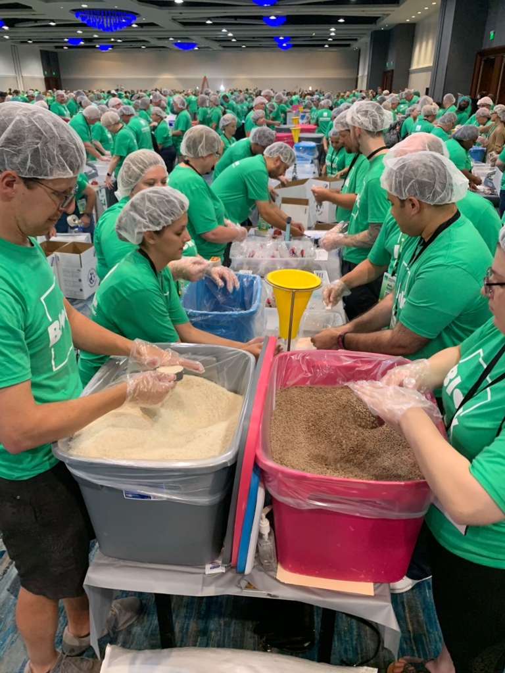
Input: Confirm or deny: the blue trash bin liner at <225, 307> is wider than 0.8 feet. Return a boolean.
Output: true
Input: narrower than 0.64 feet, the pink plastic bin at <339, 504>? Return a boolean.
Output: false
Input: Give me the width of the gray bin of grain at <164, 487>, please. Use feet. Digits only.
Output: 1.6
